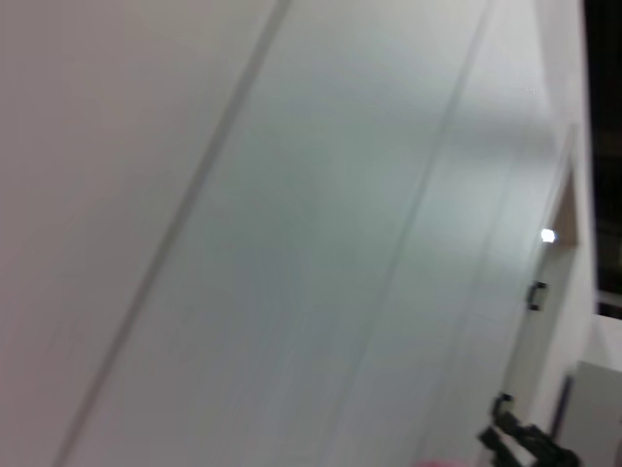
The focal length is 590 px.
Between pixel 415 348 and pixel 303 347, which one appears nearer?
pixel 303 347

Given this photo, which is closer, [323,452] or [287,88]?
[287,88]

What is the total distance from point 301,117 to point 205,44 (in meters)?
0.085

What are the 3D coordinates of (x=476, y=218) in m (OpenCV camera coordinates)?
(0.192, -0.020, 0.662)

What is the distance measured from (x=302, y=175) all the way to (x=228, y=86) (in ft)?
0.274

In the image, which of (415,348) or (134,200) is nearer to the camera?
(134,200)

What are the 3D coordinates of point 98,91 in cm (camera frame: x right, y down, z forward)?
(-7.9, -5.5, 22.8)

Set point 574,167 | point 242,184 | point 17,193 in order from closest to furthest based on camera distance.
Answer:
point 17,193, point 242,184, point 574,167

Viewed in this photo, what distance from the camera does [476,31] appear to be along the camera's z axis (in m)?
0.541

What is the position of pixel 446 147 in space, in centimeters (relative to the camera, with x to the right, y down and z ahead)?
(12.9, -8.0, 53.9)

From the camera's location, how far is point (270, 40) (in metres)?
0.303

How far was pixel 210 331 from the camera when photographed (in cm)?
30.8

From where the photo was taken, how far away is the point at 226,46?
0.279m

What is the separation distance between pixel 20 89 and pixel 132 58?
1.92 inches

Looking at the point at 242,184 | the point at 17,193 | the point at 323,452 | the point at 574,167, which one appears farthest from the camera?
the point at 574,167

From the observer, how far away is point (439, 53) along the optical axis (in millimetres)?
482

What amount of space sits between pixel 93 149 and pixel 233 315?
0.415 feet

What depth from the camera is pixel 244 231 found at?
0.316 meters

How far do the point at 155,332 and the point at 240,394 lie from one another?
0.088 m

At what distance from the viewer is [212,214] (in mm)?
292

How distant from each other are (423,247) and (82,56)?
38.0cm

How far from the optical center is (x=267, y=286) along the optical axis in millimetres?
344

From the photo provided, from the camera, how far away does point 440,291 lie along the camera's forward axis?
608 millimetres
